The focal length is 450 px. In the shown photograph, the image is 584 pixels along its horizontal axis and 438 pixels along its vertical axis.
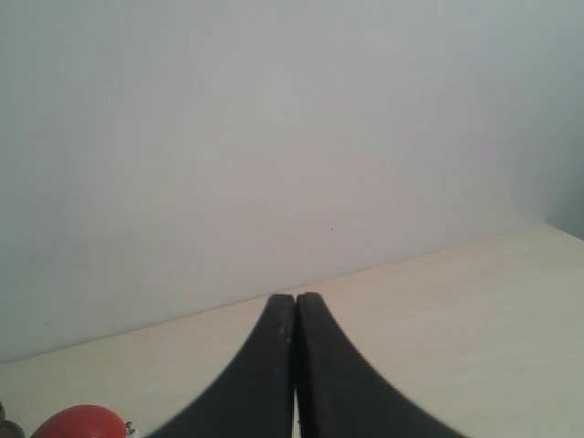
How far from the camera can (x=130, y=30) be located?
561 millimetres

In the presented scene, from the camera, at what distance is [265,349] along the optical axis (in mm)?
87

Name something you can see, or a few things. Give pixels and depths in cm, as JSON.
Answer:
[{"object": "red button", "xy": [80, 422], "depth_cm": 39.4}]

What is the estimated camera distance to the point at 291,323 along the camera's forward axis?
9.8 cm

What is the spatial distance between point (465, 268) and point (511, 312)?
12.5 centimetres

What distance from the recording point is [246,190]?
64.0 centimetres

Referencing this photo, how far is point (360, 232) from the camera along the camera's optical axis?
2.244 ft

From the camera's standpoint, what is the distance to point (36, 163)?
598mm

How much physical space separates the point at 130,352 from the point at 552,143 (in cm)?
68.2

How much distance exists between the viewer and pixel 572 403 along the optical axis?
1.269ft

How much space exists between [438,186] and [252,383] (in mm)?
645

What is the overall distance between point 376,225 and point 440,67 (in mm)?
242

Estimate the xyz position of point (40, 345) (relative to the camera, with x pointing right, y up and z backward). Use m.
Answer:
(-0.374, -0.215, -0.679)

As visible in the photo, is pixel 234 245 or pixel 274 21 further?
pixel 234 245

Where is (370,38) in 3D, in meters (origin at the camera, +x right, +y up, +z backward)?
(0.106, 0.215, -0.598)

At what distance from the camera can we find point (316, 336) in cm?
9.2
